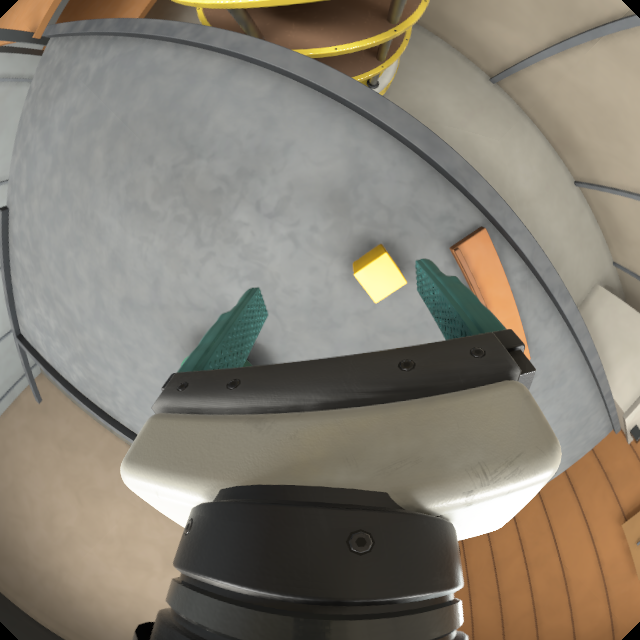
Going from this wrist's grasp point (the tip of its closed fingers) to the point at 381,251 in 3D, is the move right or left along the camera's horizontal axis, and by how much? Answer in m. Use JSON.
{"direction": "right", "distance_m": 0.060}

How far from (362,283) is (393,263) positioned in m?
0.044

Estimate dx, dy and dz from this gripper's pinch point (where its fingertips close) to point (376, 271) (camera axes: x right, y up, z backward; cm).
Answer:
(5.4, 3.5, -11.9)

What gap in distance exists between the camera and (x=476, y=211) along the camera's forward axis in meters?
0.294

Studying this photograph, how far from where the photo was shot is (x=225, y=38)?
17.8cm

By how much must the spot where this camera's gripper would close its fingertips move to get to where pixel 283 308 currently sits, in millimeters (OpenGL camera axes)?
(-67, -5, -209)

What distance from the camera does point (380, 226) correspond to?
1.056ft

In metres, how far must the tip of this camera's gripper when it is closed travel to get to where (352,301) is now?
0.197

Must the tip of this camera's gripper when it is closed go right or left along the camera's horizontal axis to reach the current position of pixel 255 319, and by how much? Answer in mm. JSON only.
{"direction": "left", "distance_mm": 56}

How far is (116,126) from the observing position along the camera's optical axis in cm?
25.4

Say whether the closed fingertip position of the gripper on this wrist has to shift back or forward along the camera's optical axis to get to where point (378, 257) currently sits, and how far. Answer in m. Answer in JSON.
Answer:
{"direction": "forward", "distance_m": 0.112}

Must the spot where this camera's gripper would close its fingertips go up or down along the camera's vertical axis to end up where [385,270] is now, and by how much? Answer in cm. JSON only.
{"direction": "up", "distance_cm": 3.6}

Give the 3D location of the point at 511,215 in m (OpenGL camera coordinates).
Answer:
(0.249, 0.136, -0.263)

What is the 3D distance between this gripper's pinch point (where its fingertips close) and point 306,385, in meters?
0.123

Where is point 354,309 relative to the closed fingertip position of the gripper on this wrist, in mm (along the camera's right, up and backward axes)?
(37, -7, -200)

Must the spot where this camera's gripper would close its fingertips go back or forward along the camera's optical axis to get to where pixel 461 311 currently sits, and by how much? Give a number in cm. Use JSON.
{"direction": "back", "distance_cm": 8.2}

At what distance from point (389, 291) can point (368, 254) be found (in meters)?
0.056

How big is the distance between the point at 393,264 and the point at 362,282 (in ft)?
0.141

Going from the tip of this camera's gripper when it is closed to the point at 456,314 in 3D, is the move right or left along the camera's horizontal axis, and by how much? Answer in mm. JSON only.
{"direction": "right", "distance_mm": 46}

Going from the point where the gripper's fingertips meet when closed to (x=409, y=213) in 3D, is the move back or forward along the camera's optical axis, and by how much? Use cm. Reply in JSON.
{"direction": "forward", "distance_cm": 12.5}
